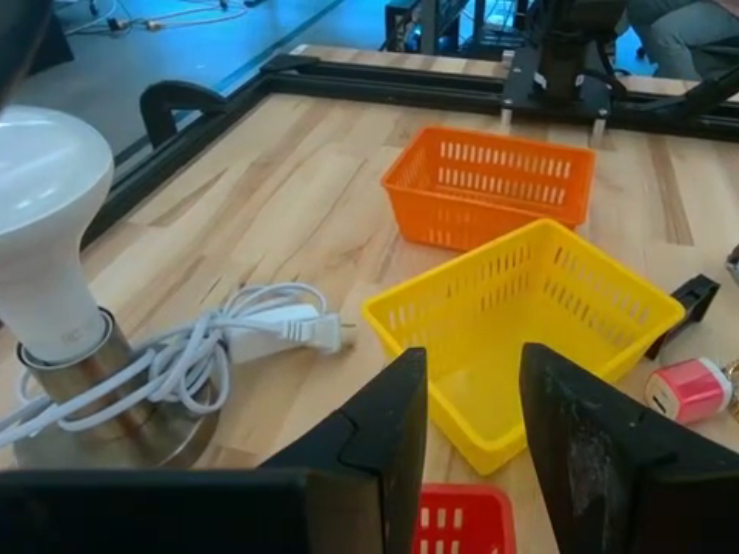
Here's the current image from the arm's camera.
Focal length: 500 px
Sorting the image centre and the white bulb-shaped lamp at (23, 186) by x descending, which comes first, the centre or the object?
The centre.
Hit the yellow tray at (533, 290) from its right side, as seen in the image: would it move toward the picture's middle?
Yes.
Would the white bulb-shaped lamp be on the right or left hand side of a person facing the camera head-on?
Right.
